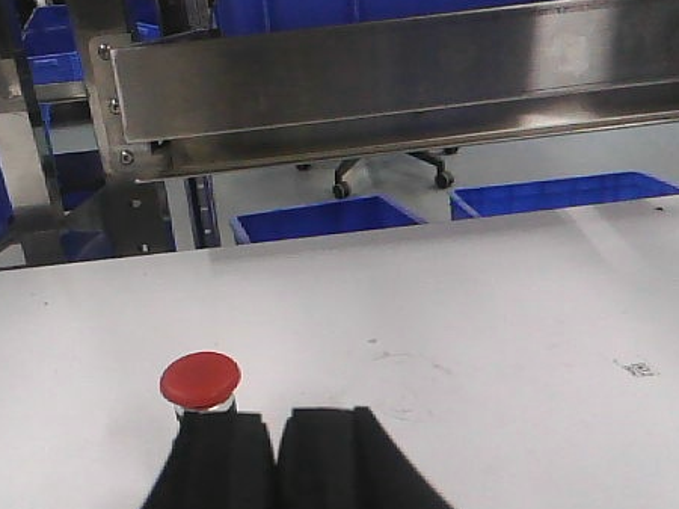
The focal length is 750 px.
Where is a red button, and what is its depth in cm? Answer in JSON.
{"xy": [201, 379], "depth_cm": 35.2}
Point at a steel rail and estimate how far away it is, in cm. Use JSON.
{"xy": [426, 71], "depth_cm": 55.4}
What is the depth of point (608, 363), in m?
0.43
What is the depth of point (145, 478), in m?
0.39
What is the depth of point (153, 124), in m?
0.57
